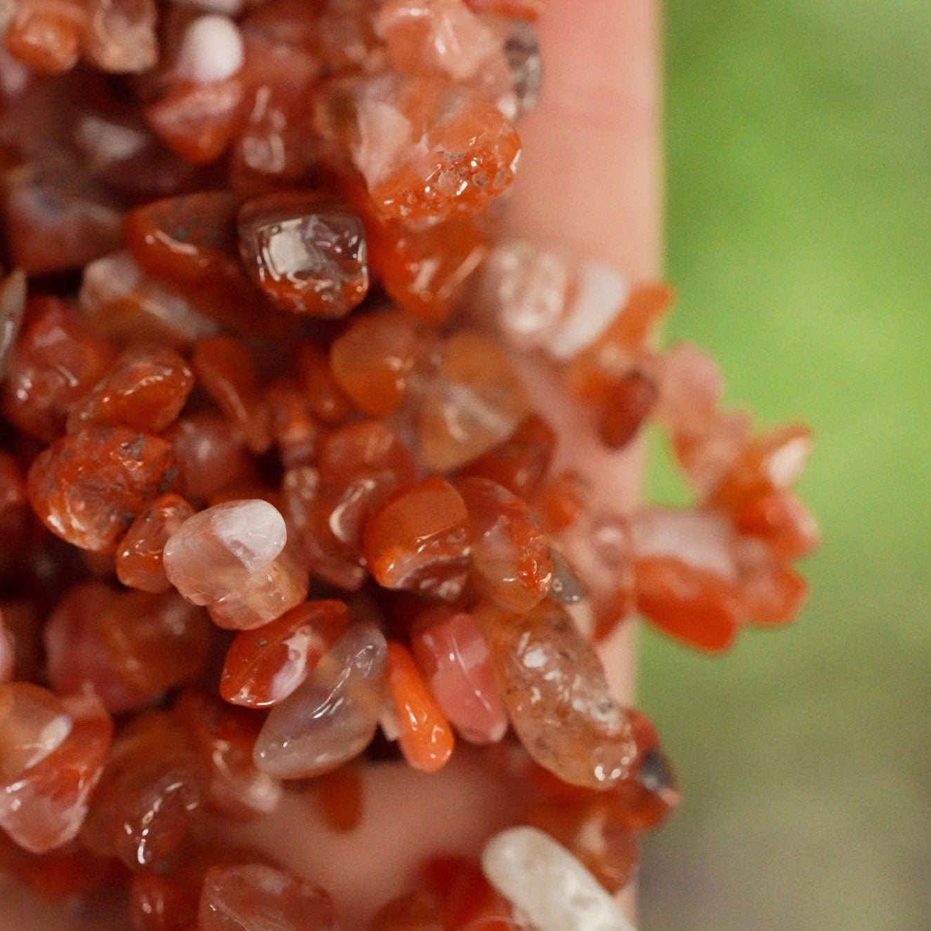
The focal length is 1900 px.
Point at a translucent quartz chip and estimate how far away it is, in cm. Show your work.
Position in the image: (559, 695)
Opposite edges: (486, 604), (612, 784)
Size in the image = √((612 - 486)² + (784 - 604)²) = 220 px
Physical size ≈ 1.0 cm
Depth = focal length · physical size / size in the image = 1900 · 1.0 / 220 = 8.6 cm
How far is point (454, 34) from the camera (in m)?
0.094
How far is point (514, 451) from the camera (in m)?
0.099
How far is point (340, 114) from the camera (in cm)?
9.5
